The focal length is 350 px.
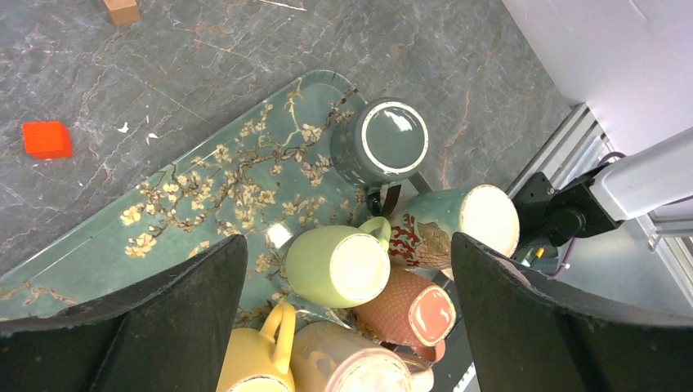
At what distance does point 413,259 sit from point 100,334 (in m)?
0.341

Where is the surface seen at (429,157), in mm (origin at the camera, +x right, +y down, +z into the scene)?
(106, -55, 486)

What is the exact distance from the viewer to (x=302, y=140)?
0.406 meters

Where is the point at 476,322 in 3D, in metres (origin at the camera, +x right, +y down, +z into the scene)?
(0.042, 0.042, 0.118)

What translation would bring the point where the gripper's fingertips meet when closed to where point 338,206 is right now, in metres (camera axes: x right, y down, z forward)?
(-0.014, -0.008, 0.263)

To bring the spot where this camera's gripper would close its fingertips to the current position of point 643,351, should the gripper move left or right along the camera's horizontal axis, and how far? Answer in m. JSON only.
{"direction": "right", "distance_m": 0.044}

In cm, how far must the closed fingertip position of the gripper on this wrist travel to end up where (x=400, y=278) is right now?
21.5

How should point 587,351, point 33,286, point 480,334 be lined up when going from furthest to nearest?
point 33,286 → point 480,334 → point 587,351

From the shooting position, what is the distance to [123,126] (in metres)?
0.338

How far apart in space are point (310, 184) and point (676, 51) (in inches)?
22.60

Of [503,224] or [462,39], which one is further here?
[462,39]

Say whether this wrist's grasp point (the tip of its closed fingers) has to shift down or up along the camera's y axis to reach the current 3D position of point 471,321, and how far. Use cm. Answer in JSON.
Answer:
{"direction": "down", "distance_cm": 2.5}

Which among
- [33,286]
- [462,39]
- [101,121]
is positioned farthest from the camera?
[462,39]

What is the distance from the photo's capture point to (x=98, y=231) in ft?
1.024

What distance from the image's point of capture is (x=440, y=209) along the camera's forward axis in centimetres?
33.5

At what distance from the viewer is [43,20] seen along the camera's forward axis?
0.324 m

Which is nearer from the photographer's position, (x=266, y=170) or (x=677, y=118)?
(x=266, y=170)

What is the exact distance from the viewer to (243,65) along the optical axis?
396mm

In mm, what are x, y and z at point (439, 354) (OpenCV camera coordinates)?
(88, 159, 356)

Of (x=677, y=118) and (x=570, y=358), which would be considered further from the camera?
(x=677, y=118)

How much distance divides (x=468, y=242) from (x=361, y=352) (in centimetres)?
18.8

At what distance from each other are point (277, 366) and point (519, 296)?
233 millimetres

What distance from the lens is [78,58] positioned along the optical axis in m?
0.330

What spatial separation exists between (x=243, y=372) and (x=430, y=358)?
0.205 m

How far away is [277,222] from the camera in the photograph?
0.379 m

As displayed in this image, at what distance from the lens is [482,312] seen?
0.368 feet

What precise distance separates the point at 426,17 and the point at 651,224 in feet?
1.933
